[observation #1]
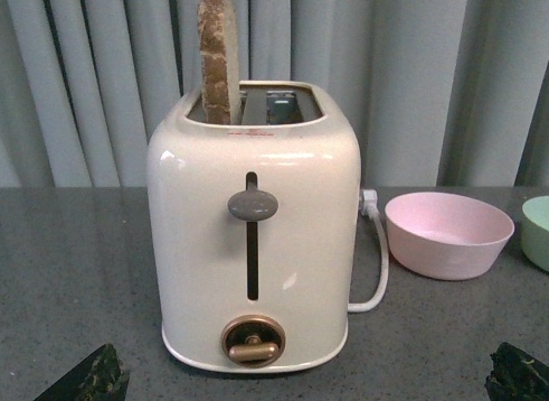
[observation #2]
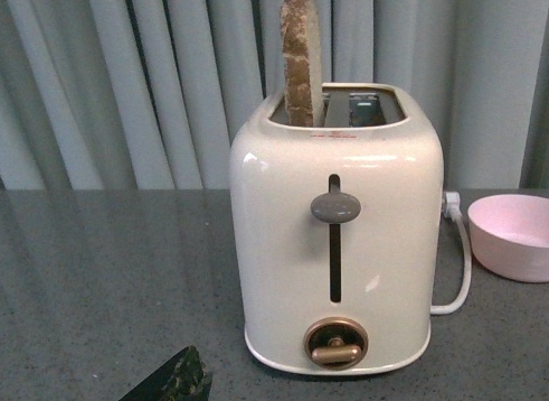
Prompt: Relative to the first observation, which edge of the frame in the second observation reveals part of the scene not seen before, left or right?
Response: left

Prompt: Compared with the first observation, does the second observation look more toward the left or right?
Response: left

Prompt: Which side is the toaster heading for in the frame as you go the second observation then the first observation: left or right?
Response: left

